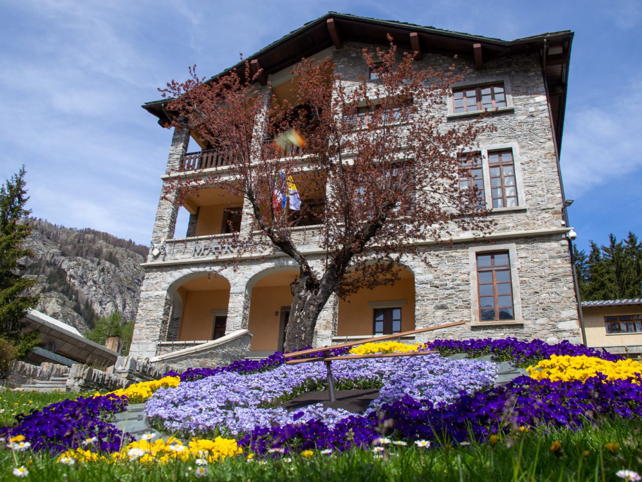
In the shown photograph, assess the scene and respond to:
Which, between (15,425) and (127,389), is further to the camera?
(127,389)

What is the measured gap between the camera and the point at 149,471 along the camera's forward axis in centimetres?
258

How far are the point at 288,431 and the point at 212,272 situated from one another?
13.3 metres

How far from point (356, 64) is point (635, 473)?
17791mm

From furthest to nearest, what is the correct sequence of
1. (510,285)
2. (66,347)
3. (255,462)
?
(66,347) → (510,285) → (255,462)

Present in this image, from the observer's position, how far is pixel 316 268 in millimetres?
15281

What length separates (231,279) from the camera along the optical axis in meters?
16.3

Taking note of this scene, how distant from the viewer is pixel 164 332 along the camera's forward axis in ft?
53.6

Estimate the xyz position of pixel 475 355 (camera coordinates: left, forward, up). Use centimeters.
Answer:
(-285, 909, -210)

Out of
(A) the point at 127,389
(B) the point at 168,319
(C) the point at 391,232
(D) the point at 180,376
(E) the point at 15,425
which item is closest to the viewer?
(E) the point at 15,425

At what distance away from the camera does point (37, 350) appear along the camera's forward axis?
18.5 m

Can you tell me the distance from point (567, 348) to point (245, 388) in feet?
17.0

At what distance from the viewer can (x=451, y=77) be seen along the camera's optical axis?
16.5m

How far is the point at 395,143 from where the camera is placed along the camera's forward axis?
10953mm

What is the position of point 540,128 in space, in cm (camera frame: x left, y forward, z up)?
(-671, 1509, 344)

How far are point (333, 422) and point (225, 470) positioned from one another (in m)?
2.07

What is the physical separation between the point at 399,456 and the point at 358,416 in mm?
1683

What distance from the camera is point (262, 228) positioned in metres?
10.9

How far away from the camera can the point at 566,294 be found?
12820 mm

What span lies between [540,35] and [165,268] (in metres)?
14.2

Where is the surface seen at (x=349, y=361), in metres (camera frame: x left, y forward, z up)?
(-0.46, 8.12, -1.98)

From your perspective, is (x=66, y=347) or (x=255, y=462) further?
(x=66, y=347)
